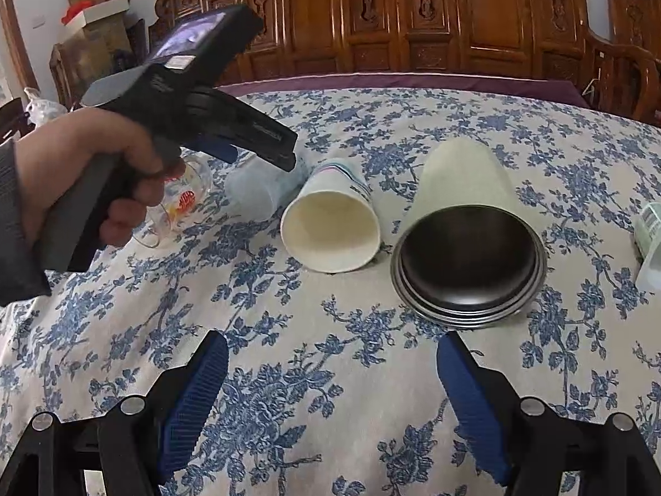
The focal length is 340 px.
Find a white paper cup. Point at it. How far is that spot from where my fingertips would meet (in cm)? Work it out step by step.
Where the fingertips would meet: at (335, 344), depth ≈ 12.9 cm
White paper cup: at (329, 227), depth ≈ 24.8 cm
Ahead = object depth - fingertip depth = 24.8 - 12.9 = 11.9 cm
Right of the fingertips ≈ -0.3 cm
Down from the fingertips ≈ -5.3 cm
Straight-line distance = sqrt(ahead^2 + right^2 + down^2) = sqrt(11.9^2 + (-0.3)^2 + (-5.3)^2) = 13.0 cm
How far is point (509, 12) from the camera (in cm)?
84.5
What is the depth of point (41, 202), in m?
0.14
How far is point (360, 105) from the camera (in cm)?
53.4
